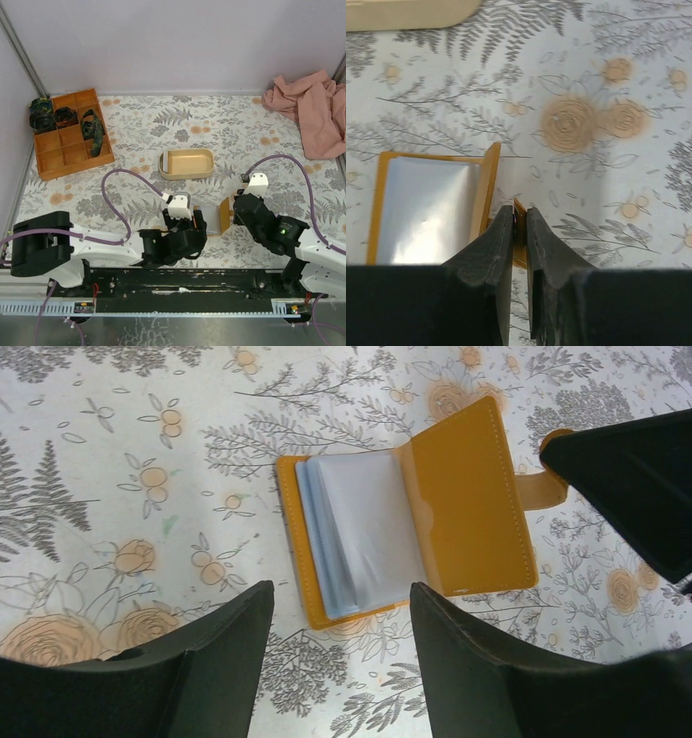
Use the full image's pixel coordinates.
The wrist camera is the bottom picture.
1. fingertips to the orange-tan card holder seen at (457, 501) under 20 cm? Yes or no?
Yes
